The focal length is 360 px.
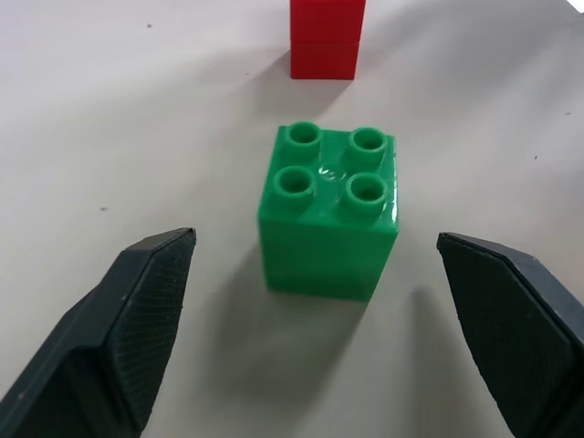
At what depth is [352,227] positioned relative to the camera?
7.8cm

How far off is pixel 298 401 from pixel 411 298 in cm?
4.2

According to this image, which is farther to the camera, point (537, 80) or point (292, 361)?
point (537, 80)

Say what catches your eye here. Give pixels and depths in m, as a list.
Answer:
- green cube (329, 214): 0.080 m

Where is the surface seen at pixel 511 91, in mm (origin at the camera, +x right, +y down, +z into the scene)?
(98, -58, 158)

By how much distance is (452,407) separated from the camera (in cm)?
8.5

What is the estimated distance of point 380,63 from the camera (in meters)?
0.174

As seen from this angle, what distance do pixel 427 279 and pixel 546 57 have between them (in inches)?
5.70

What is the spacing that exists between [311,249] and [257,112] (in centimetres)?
9.3

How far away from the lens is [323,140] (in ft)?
0.308

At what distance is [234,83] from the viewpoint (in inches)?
6.78

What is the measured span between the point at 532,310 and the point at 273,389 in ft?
0.202

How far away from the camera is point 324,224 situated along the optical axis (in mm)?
79

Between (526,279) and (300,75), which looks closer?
(526,279)

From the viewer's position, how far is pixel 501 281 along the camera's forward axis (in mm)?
72

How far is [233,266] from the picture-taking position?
0.112 meters

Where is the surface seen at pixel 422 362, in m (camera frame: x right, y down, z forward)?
(0.034, 0.037, 0.092)

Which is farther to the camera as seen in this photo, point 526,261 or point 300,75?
point 300,75
